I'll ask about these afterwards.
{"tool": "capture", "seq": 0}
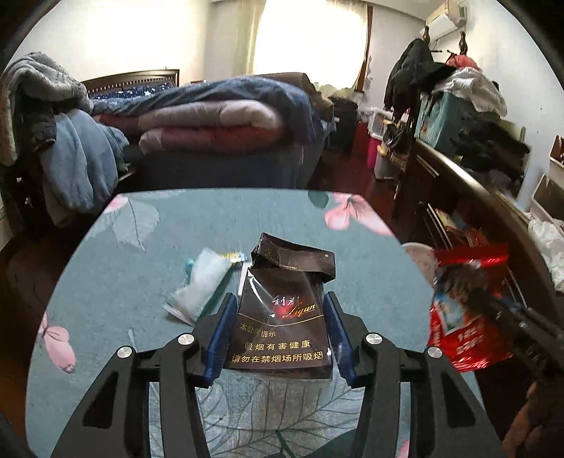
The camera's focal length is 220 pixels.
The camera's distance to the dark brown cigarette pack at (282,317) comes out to 10.2 cm.
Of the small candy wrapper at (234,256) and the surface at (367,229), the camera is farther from the surface at (367,229).
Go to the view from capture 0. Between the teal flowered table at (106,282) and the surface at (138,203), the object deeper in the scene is the surface at (138,203).
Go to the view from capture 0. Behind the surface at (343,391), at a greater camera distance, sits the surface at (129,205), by 20.2 cm.
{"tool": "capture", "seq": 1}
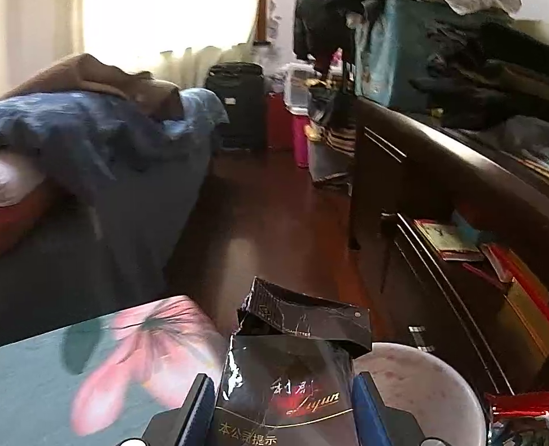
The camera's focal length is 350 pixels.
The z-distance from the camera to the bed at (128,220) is 75.0 cm.
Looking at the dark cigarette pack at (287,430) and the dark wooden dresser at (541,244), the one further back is the dark wooden dresser.
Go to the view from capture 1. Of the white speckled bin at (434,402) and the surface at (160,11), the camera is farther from the surface at (160,11).
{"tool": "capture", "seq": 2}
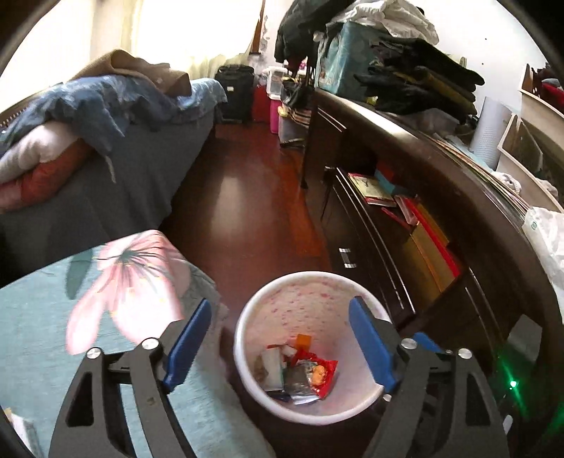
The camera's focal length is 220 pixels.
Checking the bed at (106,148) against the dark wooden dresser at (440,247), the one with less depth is the bed.
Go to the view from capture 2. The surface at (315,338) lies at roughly 46.1 cm from the camera.
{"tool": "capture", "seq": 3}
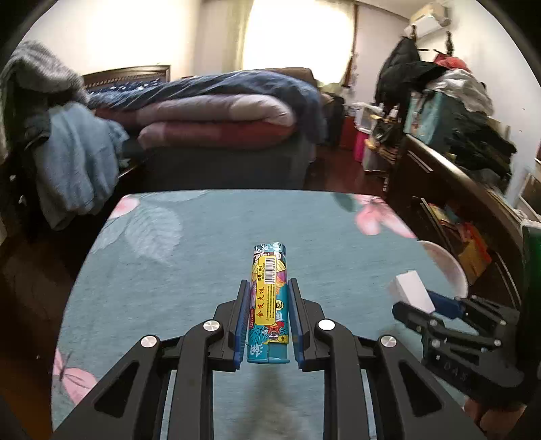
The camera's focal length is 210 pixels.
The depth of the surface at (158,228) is 28.7 cm.
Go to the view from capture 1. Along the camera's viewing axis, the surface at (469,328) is 51.8 cm out.
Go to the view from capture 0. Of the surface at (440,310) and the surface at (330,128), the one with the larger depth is the surface at (330,128).
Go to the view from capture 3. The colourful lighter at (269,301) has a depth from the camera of 11.0 cm.
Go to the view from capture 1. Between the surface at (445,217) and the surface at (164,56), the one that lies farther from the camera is the surface at (164,56).
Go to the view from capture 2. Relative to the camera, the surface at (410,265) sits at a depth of 45.2 cm.
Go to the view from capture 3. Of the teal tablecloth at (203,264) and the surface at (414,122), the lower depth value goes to the teal tablecloth at (203,264).
